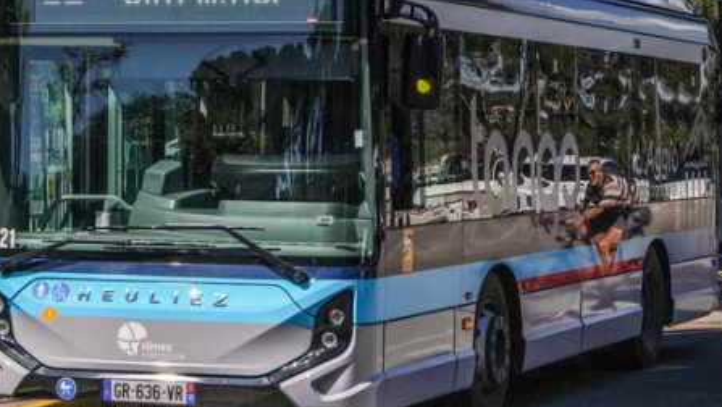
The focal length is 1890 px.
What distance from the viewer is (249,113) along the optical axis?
34.1 ft

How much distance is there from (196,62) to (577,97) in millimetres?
4117

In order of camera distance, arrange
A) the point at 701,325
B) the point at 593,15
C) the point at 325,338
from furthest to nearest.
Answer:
the point at 701,325
the point at 593,15
the point at 325,338

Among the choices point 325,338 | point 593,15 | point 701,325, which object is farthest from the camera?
point 701,325

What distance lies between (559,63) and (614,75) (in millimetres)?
1358

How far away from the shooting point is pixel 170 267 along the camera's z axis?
34.1ft

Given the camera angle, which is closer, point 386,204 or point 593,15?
point 386,204

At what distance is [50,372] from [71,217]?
873 mm

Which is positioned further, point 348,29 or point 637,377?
point 637,377

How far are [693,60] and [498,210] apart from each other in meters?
5.42

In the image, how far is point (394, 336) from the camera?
34.8ft

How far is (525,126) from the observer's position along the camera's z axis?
12.7m

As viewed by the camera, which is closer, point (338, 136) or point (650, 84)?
point (338, 136)

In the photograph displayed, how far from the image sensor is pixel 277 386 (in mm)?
10166

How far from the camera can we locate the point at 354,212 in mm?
10269

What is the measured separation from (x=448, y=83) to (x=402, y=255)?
1392 millimetres

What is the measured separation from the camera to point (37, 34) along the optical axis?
10.8 metres

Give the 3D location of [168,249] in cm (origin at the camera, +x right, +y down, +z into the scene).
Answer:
(-105, 25, 1041)

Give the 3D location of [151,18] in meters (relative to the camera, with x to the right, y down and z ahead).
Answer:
(-1.17, -1.03, 10.59)

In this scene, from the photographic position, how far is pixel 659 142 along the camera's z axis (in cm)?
1581

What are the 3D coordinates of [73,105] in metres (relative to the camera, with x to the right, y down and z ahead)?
(-1.62, -0.55, 10.68)

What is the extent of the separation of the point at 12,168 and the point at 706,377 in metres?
6.66

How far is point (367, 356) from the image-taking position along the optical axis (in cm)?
1028
